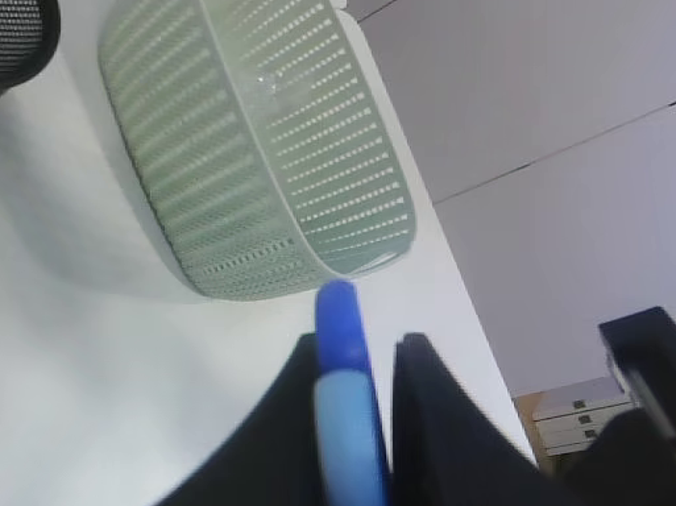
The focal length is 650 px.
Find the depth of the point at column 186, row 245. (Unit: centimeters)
35.7 cm

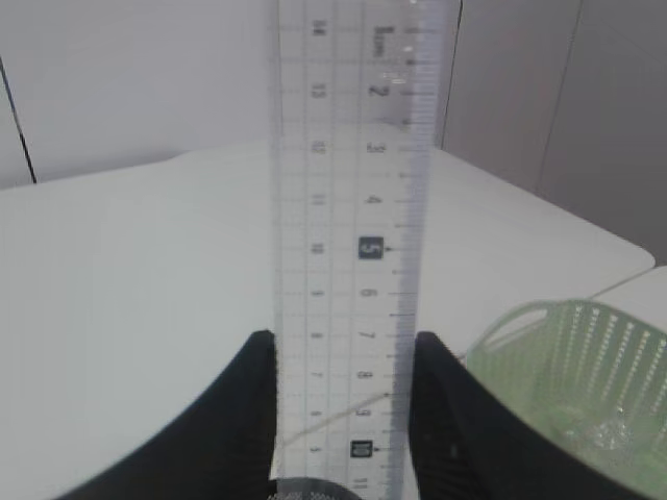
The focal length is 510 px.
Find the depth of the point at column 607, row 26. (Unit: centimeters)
109.3 cm

